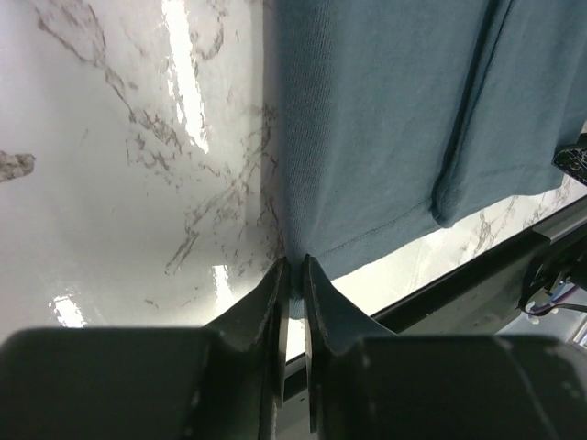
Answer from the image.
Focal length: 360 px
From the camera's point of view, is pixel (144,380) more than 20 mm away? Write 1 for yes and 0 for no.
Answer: 1
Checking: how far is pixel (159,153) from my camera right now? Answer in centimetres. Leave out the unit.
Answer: 10.4
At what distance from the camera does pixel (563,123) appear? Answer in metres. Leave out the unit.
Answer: 0.225
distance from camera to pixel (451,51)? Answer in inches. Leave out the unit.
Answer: 5.8
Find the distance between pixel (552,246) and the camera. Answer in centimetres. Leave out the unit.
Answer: 35.2
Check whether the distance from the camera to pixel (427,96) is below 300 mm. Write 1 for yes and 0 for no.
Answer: 1
